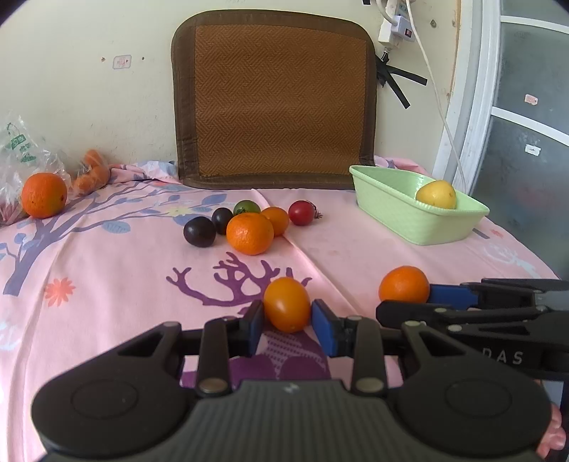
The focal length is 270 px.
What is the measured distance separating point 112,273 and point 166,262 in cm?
4.8

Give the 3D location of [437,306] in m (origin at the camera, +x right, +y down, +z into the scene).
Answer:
(0.086, 0.036, 0.135)

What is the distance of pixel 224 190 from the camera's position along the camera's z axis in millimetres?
374

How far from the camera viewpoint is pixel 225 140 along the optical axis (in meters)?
0.428

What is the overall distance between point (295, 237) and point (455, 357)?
0.209 meters

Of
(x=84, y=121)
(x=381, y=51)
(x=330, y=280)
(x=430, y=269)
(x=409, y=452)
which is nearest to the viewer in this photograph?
(x=409, y=452)

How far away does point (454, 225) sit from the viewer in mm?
274

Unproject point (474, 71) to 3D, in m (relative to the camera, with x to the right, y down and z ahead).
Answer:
(0.474, -0.450, 0.450)

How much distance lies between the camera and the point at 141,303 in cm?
15.9

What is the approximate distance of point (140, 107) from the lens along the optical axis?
1.164 ft

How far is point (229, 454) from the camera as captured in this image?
3.7 cm

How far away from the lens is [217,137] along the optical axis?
0.422 meters

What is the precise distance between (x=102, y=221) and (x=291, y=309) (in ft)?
0.796

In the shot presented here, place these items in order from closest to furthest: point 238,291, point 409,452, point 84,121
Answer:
1. point 409,452
2. point 238,291
3. point 84,121

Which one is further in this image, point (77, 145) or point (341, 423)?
point (77, 145)

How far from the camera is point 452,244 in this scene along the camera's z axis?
30.1 cm

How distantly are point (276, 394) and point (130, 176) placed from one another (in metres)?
0.449

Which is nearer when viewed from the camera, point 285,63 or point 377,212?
point 377,212

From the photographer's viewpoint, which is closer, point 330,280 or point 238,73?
point 330,280

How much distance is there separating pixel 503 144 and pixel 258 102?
549mm

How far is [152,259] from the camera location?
0.202m

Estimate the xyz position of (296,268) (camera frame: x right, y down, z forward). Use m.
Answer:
(0.004, 0.020, 0.218)

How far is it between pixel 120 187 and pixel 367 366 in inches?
17.03
